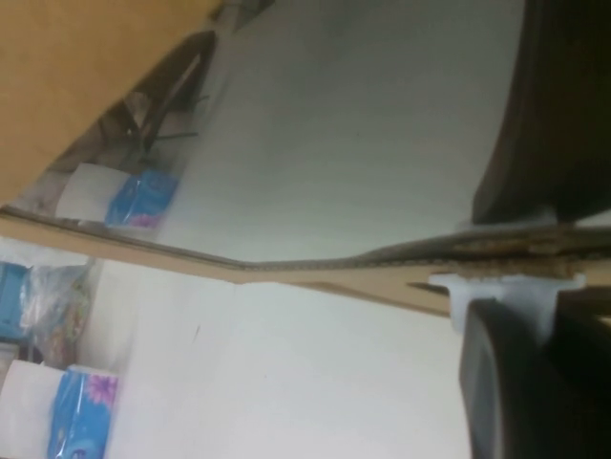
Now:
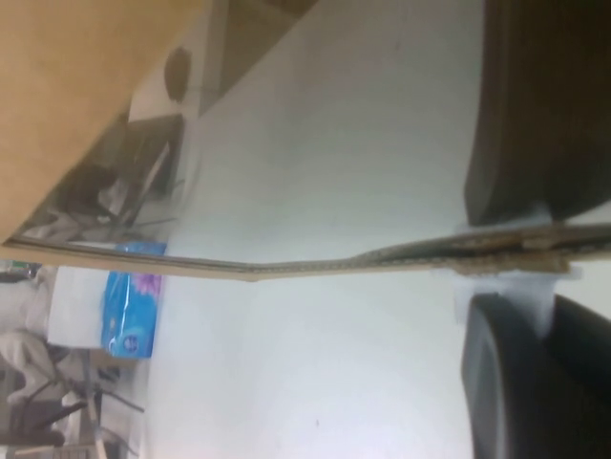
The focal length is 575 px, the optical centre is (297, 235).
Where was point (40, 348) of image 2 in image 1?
out of view
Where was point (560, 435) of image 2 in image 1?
on the gripper
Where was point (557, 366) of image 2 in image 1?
on the gripper
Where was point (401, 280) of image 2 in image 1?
[373, 433]
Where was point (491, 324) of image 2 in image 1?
on the gripper
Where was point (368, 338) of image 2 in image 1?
out of view
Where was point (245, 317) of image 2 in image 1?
[204, 446]
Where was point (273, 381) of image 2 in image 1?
out of view
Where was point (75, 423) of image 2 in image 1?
out of view
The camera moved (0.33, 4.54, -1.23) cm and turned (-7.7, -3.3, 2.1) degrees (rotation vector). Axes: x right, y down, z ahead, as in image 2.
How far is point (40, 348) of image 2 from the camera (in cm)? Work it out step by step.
In image 1: out of view, so can't triangulate
Estimated depth: about 101.3 cm
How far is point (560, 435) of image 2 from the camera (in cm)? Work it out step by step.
In image 1: it moves with the camera, so can't triangulate
Estimated depth: about 6.9 cm
